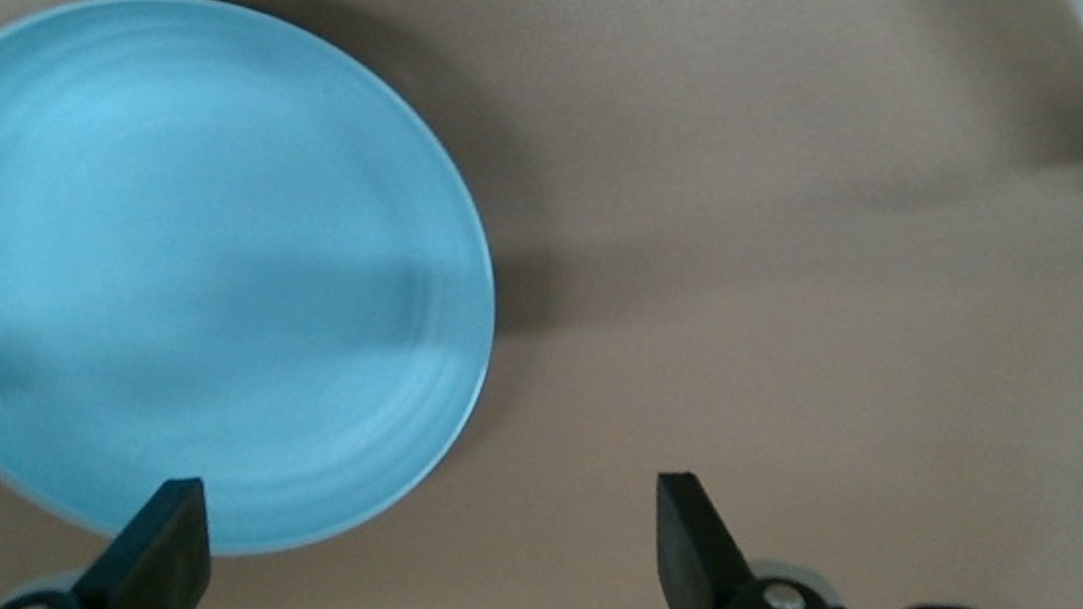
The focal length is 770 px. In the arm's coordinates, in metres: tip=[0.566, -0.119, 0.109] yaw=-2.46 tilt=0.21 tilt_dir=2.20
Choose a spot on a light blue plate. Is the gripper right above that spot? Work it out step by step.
Light blue plate: pixel (178, 248)
Spot straight below the gripper: (454, 277)
Offset right in the picture ≈ -0.097 m
Offset up in the picture ≈ 0.011 m
Picture right, in the arm's axes = (cos(yaw), sin(yaw)) = (cos(-2.46), sin(-2.46)) = (-0.777, -0.630)
Picture up, in the arm's axes = (-sin(yaw), cos(yaw)) = (0.630, -0.777)
Move = offset right × picture right + offset up × picture up = -0.097 × (-0.777, -0.630) + 0.011 × (0.630, -0.777) = (0.082, 0.053) m
New position = tip + move = (0.566, -0.119) + (0.082, 0.053) = (0.648, -0.066) m
Length of the move = √(0.082² + 0.053²) = 0.098 m
Lined up (within 0.02 m)? 0.098 ≥ 0.02, so no
